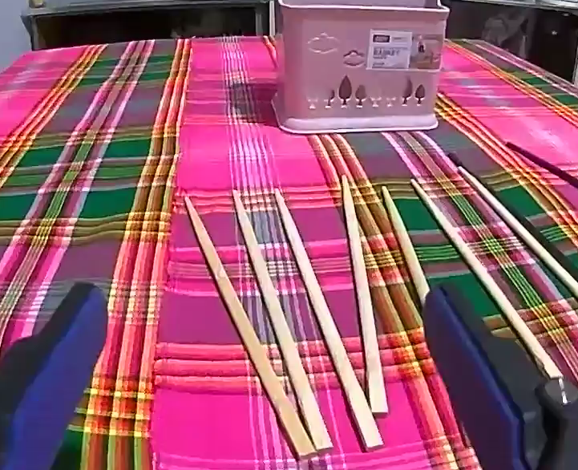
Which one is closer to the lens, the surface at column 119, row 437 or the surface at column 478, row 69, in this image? The surface at column 119, row 437 is the nearer one.
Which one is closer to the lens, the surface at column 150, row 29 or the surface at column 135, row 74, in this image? The surface at column 135, row 74 is the nearer one.
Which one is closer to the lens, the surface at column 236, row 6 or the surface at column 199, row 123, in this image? The surface at column 199, row 123 is the nearer one.
